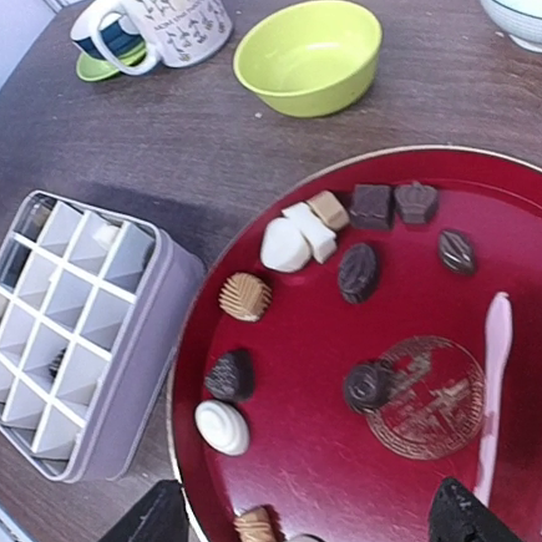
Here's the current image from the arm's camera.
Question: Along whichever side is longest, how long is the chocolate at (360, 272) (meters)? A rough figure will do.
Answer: around 0.03 metres

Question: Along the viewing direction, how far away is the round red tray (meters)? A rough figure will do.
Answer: around 0.22 metres

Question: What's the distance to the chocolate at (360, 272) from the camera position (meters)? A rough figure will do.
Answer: around 0.24 metres

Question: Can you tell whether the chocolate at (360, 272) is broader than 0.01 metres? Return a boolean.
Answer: true

